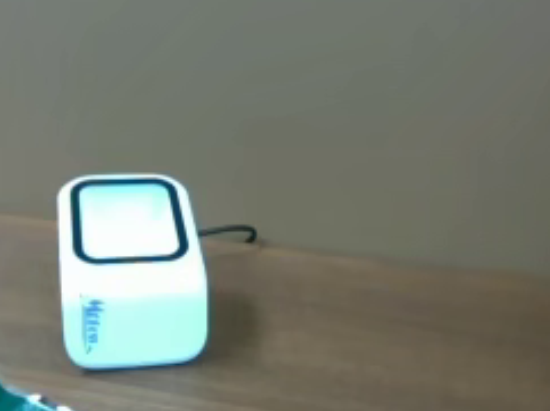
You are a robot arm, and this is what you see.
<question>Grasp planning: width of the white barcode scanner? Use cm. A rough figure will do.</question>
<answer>about 9 cm</answer>
